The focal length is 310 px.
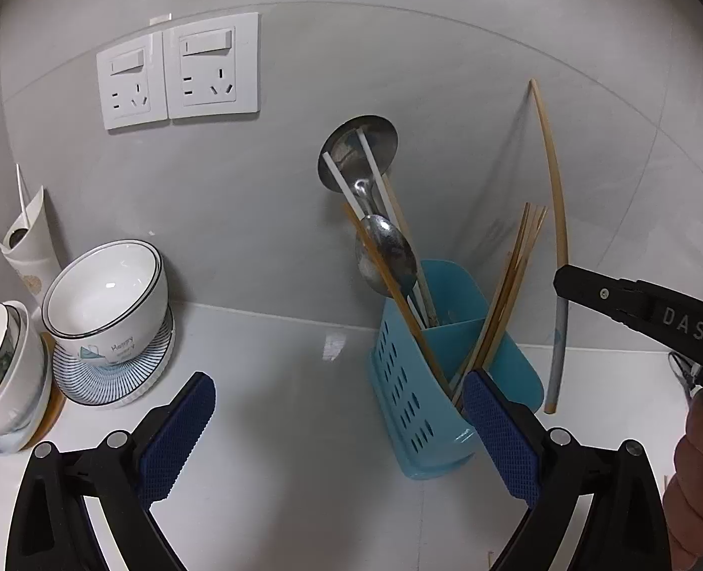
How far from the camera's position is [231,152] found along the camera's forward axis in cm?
23.8

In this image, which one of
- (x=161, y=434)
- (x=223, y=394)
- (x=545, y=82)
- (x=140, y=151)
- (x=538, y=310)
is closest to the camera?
(x=161, y=434)

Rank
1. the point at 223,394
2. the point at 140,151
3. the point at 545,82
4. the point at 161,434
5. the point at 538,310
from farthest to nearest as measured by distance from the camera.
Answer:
the point at 538,310
the point at 223,394
the point at 140,151
the point at 545,82
the point at 161,434

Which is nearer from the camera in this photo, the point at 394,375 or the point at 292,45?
the point at 292,45

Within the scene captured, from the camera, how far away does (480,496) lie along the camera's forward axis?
232mm

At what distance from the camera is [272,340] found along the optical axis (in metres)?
0.348

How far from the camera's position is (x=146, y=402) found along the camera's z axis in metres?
0.262

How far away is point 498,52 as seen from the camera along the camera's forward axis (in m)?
0.164

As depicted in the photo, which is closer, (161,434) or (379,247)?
(161,434)

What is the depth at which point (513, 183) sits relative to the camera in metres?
0.238

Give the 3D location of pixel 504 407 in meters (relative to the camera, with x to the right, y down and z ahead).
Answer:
(0.047, 0.037, 0.081)

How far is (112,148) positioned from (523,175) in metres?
0.402

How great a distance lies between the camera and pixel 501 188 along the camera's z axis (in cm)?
24.2

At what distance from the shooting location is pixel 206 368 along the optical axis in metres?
0.308

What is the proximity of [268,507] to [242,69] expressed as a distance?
0.362 meters

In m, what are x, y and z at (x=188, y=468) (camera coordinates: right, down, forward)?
(-0.151, 0.172, 0.223)

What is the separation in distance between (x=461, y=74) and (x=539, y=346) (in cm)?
36.7

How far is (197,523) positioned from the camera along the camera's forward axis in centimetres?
18.6

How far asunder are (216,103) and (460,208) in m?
0.228

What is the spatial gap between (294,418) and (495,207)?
279 millimetres

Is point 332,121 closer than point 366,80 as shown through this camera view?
No

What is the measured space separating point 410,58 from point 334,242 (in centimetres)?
18.3

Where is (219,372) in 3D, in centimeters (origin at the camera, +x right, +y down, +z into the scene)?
(-14.4, 9.5, 30.7)
